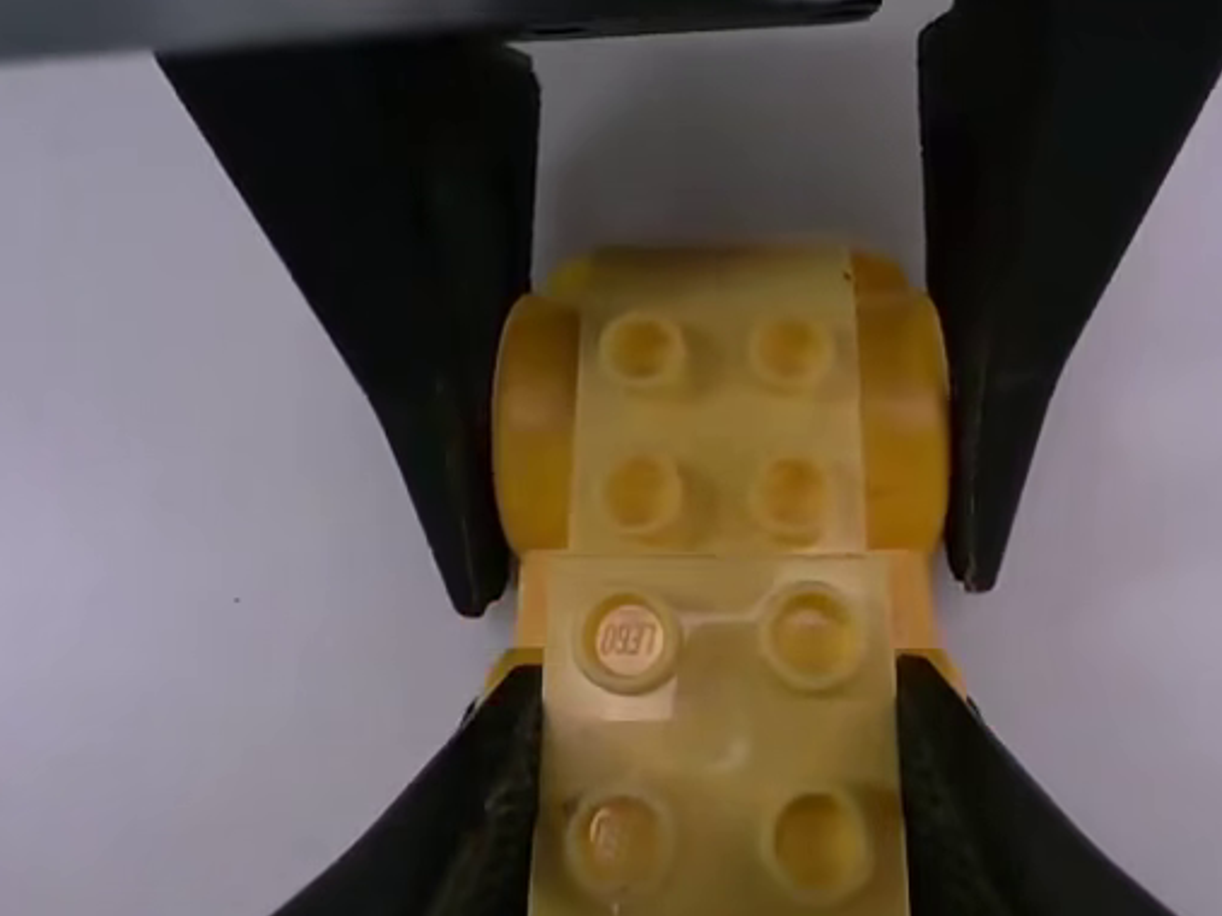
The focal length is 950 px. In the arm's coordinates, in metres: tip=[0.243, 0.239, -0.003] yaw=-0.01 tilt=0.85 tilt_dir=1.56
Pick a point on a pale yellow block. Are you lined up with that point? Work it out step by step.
Pale yellow block: pixel (717, 758)
Spot straight below the gripper: (725, 717)
Error right in the image ≈ -0.001 m
Error up in the image ≈ -0.004 m
Image right, in the arm's axes = (cos(yaw), sin(yaw)) = (cos(-0.01), sin(-0.01)) = (1.000, -0.010)
Image up, in the arm's axes = (-sin(yaw), cos(yaw)) = (0.010, 1.000)
Move = error right · image right + error up · image up = -0.001 · (1.000, -0.010) + (-0.004) · (0.010, 1.000) = (-0.001, -0.004) m
Target = tip + move = (0.243, 0.239) + (-0.001, -0.004) = (0.242, 0.235) m
Distance to move = √((-0.001)² + (-0.004)²) = 0.004 m
Lined up (within 0.02 m)? 0.004 < 0.02, so yes
